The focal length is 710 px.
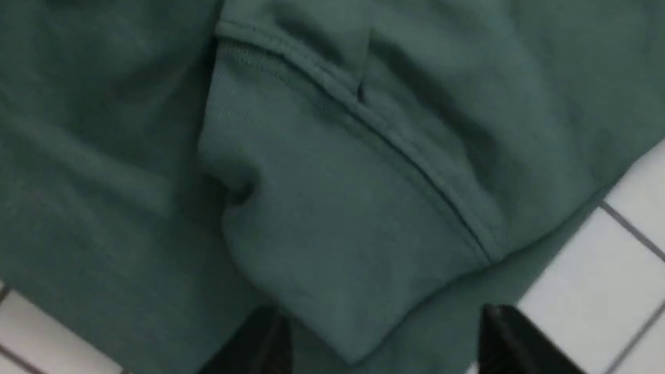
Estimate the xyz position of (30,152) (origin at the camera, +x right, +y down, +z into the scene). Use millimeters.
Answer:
(-78, -9, 188)

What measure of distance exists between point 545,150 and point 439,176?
3.2 cm

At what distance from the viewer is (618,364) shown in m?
0.222

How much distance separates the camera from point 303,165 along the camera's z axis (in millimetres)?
192

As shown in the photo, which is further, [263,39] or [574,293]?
[574,293]

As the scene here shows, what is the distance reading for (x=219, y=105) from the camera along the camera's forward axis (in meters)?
0.184

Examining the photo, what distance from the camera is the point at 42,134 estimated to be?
188mm

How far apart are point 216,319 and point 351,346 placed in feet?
0.130

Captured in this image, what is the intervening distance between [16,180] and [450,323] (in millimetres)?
125

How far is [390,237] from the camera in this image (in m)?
0.198

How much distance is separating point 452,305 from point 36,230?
11.7 cm

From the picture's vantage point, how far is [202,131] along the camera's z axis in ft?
0.601

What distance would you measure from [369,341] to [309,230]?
38 mm

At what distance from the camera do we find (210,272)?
0.203 metres

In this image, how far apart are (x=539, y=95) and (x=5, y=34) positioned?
14.2 centimetres

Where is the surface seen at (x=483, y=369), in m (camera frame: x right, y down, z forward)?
(0.024, 0.029, 0.112)

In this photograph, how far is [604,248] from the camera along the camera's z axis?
8.44 inches

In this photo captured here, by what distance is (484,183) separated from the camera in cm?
19.8

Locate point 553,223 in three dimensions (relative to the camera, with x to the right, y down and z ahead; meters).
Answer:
(0.063, 0.010, 0.200)
